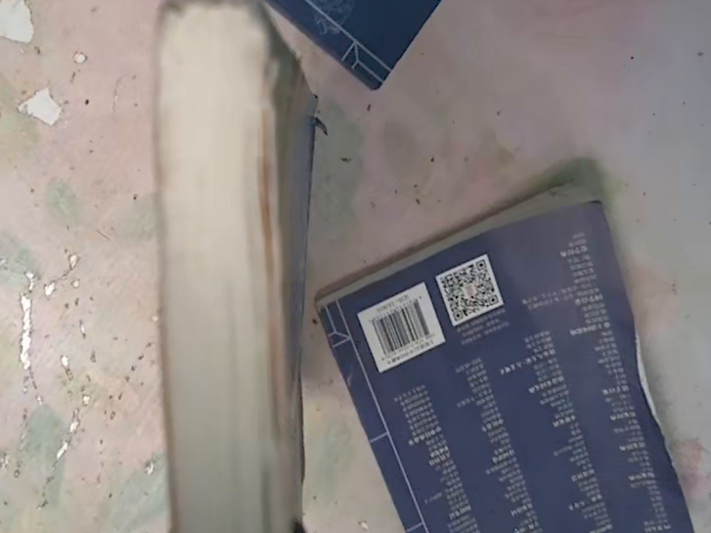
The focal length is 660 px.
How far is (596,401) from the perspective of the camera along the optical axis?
0.351m

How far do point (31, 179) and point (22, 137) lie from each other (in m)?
0.017

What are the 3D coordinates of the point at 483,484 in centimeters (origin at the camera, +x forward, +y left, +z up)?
(35.5, -5.6, -9.5)

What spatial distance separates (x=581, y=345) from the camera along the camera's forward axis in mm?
338

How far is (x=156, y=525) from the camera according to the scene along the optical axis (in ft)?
1.052

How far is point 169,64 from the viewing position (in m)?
0.057

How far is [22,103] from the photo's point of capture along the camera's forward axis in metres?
0.248

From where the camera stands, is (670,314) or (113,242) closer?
(113,242)

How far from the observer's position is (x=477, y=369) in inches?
13.13

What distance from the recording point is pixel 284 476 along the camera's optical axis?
0.068 meters

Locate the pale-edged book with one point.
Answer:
(224, 275)

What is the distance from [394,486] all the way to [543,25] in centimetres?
21.2

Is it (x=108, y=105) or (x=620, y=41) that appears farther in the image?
(x=620, y=41)

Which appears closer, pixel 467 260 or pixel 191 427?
pixel 191 427

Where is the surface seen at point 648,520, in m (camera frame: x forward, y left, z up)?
(0.379, -0.136, -0.111)

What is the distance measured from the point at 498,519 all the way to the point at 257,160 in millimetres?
336

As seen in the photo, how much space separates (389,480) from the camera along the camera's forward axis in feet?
1.122

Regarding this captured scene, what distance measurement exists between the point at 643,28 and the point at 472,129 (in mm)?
89
